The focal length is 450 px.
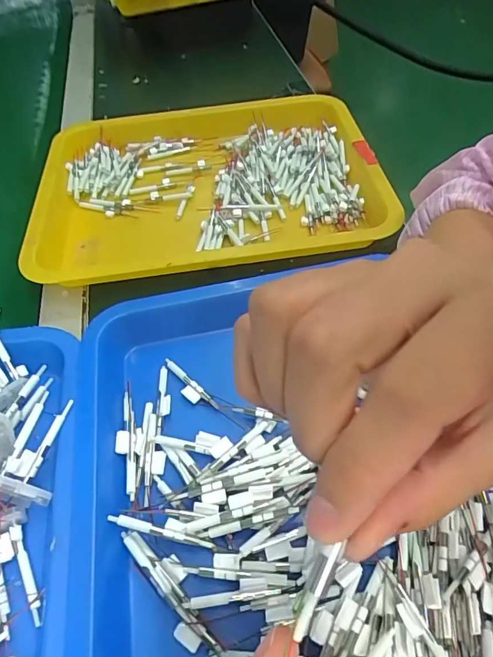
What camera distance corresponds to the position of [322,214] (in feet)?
1.40

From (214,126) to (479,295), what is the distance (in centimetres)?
49.0

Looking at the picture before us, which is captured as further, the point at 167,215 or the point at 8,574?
the point at 167,215

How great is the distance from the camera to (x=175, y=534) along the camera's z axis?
25.4 cm

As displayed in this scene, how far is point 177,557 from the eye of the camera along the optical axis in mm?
254

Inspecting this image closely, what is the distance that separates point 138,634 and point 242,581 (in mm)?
61

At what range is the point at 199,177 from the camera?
484 millimetres

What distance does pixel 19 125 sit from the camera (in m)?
1.15

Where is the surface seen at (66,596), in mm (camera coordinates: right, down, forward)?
(-94, 140, 235)

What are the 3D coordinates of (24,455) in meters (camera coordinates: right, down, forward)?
(-0.131, 0.075, 0.267)

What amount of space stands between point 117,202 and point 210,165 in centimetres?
10.9

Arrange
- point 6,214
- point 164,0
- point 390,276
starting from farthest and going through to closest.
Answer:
point 6,214
point 164,0
point 390,276

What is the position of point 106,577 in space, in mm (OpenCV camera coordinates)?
(-78, 139, 253)

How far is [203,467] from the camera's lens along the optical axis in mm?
286

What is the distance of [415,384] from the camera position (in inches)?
3.84

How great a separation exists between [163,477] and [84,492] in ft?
0.15

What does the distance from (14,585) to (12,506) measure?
0.135ft

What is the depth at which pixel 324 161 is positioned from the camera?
464 mm

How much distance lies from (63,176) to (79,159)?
3.0cm

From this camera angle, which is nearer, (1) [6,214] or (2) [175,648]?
(2) [175,648]

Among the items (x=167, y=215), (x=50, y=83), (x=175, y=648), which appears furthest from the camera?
(x=50, y=83)

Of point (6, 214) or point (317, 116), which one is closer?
point (317, 116)

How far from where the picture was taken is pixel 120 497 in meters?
0.27
